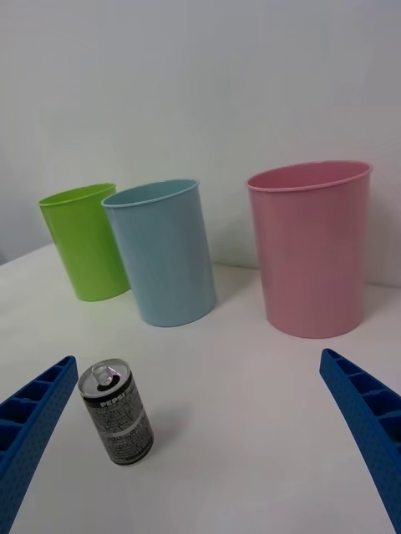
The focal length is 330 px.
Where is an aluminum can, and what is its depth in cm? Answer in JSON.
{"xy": [117, 413], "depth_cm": 31.5}
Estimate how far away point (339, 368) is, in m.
0.129
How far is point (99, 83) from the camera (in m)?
0.737
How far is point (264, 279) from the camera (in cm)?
50.0
